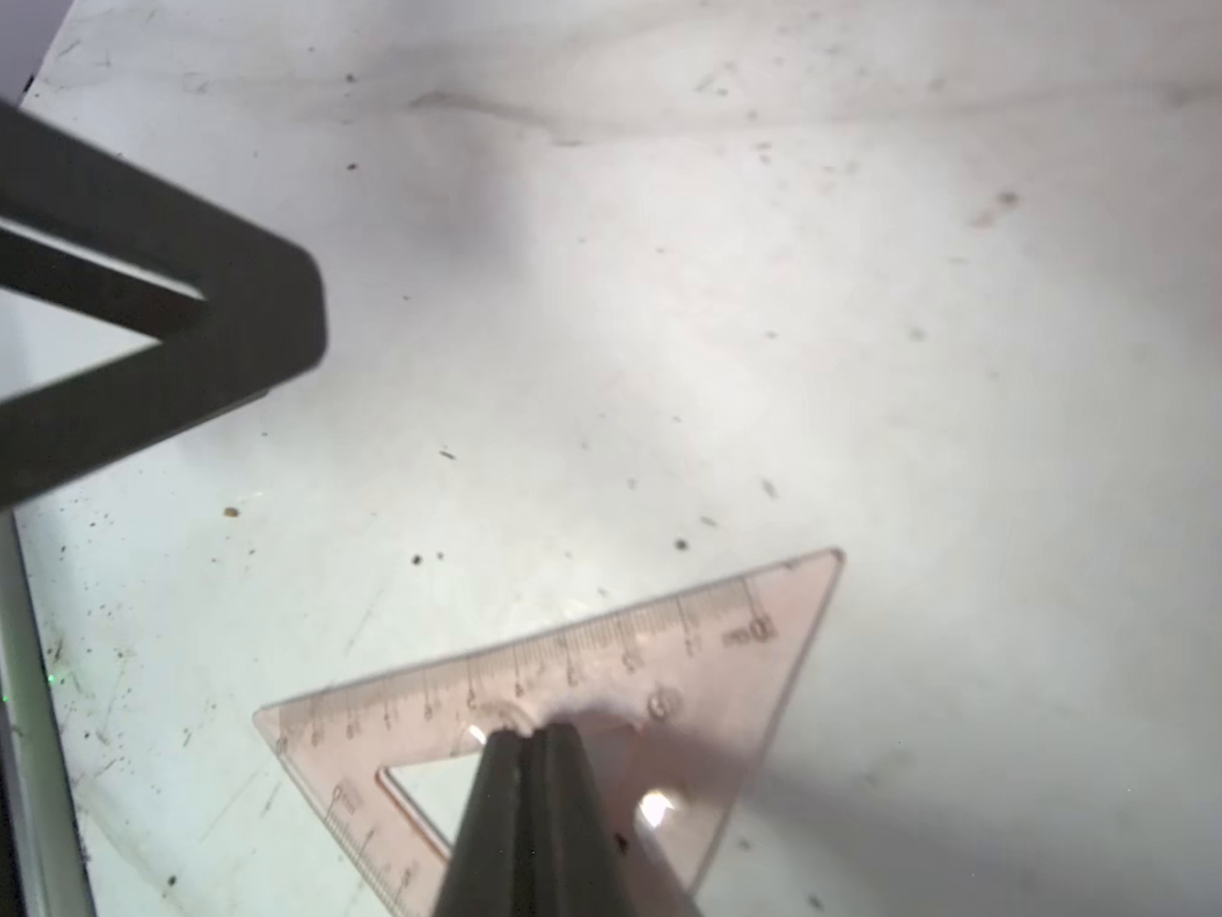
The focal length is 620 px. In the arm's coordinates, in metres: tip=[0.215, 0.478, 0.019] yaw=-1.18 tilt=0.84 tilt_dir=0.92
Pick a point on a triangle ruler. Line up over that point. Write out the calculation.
Triangle ruler: pixel (675, 672)
Going straight down, the gripper lands at: (548, 754)
Error right in the image ≈ 0.022 m
Error up in the image ≈ 0.014 m
Image right, in the arm's axes = (cos(yaw), sin(yaw)) = (cos(-1.18), sin(-1.18)) = (0.381, -0.925)
Image up, in the arm's axes = (-sin(yaw), cos(yaw)) = (0.925, 0.381)
Move = error right × image right + error up × image up = 0.022 × (0.381, -0.925) + 0.014 × (0.925, 0.381) = (0.021, -0.015) m
New position = tip + move = (0.215, 0.478) + (0.021, -0.015) = (0.236, 0.463) m
Distance to move = √(0.021² + (-0.015)²) = 0.026 m
Lined up before the move (within 0.02 m)? 0.026 ≥ 0.02, so no
